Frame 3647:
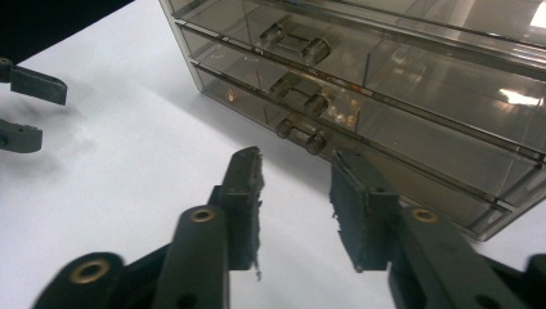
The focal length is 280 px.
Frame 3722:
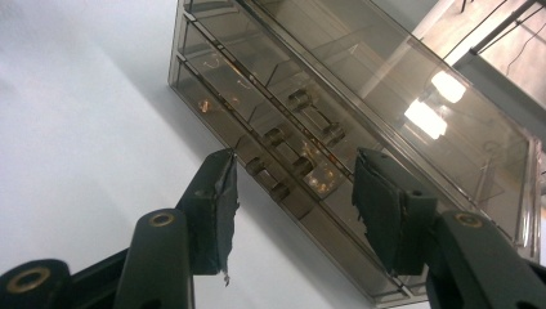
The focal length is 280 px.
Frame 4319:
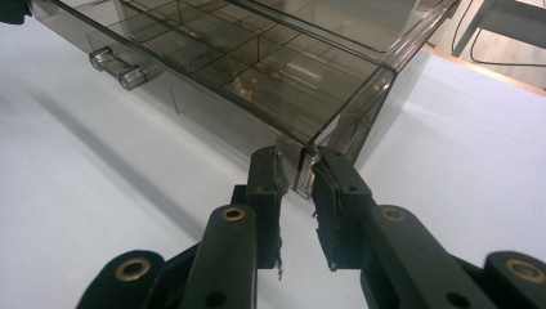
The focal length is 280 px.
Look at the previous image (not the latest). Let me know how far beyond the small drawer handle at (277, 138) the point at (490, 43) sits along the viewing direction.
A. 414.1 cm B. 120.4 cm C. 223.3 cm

B

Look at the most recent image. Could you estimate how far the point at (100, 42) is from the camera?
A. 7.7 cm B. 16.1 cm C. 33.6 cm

B

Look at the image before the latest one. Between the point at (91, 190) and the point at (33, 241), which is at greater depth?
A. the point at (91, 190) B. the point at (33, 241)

A

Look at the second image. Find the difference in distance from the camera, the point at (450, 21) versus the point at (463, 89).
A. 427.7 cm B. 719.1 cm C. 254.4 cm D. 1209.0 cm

C

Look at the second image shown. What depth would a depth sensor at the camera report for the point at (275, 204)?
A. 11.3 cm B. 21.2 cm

B

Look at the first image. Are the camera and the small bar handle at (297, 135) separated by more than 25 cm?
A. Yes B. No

B

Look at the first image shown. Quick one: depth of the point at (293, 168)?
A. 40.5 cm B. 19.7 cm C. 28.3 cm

B

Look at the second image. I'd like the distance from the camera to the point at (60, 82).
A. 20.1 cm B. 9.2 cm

A

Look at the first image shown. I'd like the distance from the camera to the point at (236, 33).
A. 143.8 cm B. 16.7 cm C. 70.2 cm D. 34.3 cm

B

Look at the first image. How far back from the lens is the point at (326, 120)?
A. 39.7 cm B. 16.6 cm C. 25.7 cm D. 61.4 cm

B

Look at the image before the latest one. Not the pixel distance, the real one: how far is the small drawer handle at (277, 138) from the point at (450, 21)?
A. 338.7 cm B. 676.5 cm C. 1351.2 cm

A

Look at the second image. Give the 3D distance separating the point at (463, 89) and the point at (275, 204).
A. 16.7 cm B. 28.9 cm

A

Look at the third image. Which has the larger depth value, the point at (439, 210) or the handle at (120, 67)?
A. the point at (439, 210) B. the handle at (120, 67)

A

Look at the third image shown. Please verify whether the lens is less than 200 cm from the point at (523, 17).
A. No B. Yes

B

